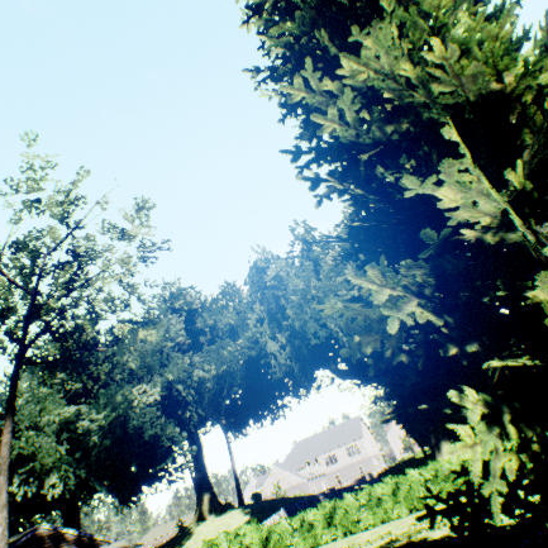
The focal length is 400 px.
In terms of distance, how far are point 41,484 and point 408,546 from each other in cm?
3229

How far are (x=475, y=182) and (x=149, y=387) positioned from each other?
40848 mm

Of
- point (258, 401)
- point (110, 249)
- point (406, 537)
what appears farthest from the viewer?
point (258, 401)

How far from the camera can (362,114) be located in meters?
8.66

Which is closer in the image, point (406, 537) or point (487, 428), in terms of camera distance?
point (487, 428)

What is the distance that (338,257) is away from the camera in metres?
44.6

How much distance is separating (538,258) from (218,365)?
4237 cm

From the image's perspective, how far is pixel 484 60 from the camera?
8.29 metres

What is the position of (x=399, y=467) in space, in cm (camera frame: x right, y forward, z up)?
(1472, 4997, -2270)

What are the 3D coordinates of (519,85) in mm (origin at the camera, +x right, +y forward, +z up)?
(4477, 7388, 3465)

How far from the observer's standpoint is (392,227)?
926 cm

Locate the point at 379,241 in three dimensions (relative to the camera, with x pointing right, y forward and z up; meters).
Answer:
(2.64, 10.32, 0.86)

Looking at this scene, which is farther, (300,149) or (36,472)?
(36,472)

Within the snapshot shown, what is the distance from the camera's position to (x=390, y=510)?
76.7 ft

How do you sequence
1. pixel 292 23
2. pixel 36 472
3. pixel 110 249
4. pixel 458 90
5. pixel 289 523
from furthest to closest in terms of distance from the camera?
pixel 36 472 → pixel 289 523 → pixel 110 249 → pixel 292 23 → pixel 458 90

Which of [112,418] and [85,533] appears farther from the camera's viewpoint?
[112,418]

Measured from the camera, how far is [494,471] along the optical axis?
5.63 meters

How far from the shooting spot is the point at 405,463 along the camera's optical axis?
1980 inches

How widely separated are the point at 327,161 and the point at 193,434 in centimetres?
5172

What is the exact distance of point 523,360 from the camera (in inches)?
234

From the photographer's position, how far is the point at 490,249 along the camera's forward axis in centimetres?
913

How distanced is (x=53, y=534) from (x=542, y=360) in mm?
33989

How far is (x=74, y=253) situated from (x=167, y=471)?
2848 cm
